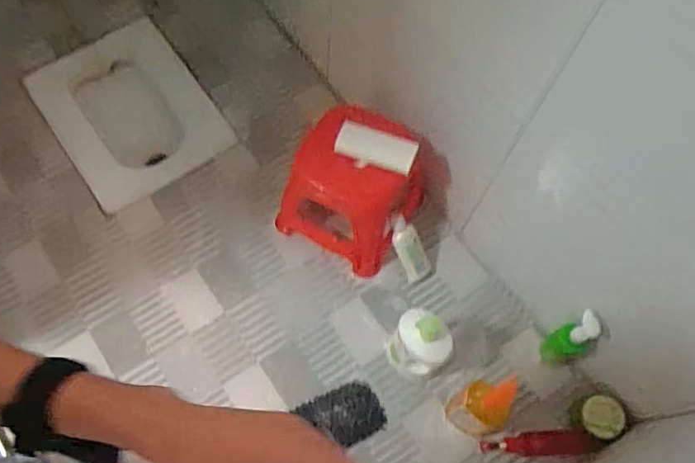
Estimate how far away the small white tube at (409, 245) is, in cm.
132.5
